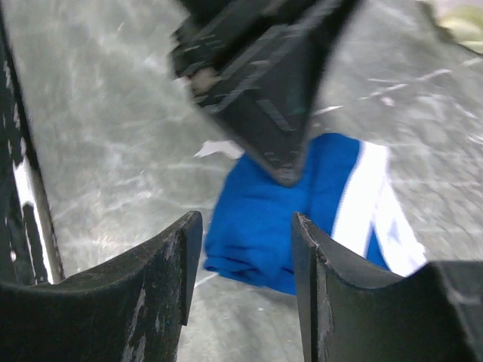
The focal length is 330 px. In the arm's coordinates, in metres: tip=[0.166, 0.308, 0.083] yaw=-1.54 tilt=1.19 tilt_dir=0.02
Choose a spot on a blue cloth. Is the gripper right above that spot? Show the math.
Blue cloth: at (247, 241)
Going straight down, the gripper lands at: (247, 233)
Error right in the picture ≈ 0.000 m
Error up in the picture ≈ -0.004 m
Picture right, in the arm's axes = (cos(yaw), sin(yaw)) = (cos(-1.54), sin(-1.54)) = (0.031, -1.000)
Picture up, in the arm's axes = (-sin(yaw), cos(yaw)) = (1.000, 0.031)
Move = error right × picture right + error up × picture up = 0.000 × (0.031, -1.000) + (-0.004) × (1.000, 0.031) = (-0.004, 0.000) m
Target = tip + move = (0.166, 0.308) + (-0.004, 0.000) = (0.162, 0.308) m
Distance to move = √((-0.004)² + 0.000²) = 0.004 m
Lined up (within 0.02 m)? 0.004 < 0.02, so yes
